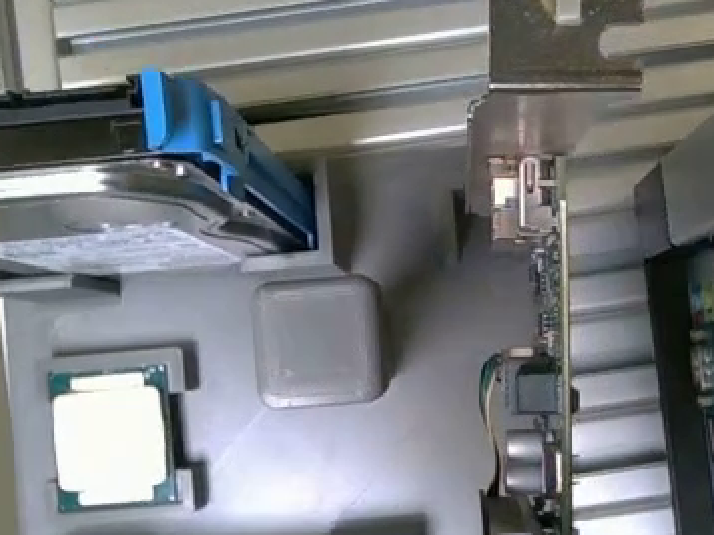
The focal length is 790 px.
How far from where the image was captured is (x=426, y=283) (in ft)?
1.04

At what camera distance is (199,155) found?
0.604 ft

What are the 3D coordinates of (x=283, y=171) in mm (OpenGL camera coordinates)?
(-22, 30, -258)

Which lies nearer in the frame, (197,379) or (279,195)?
(279,195)

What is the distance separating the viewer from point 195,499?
1.029ft

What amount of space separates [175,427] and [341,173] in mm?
122

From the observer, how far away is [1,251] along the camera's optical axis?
0.831ft

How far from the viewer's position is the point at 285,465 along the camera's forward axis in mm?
317

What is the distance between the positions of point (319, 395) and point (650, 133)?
0.676 feet

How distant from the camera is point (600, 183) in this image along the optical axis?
12.41 inches

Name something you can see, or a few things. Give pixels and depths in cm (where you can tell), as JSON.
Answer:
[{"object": "grey parts tray", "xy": [404, 415], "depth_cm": 31.3}, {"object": "CPU", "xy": [113, 437], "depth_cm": 31.3}, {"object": "gpu", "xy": [548, 335]}]

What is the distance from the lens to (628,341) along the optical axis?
0.31 m

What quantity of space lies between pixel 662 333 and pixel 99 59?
0.845 feet

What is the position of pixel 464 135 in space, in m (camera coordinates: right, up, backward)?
(0.045, 0.054, -0.326)

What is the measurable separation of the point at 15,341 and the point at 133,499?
0.08 meters

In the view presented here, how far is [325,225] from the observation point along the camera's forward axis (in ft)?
0.94

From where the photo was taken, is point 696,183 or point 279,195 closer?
point 696,183
